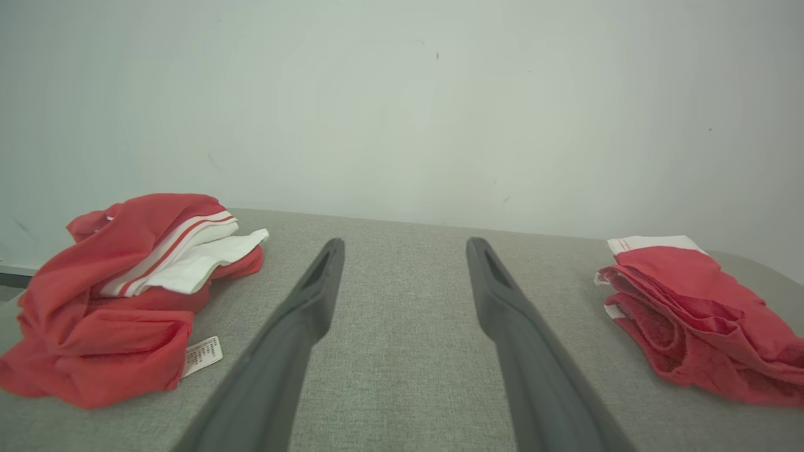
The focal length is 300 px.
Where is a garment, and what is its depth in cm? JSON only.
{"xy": [96, 355], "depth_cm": 16.6}
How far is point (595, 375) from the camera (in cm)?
23.7
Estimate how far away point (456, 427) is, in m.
0.194
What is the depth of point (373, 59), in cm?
51.2
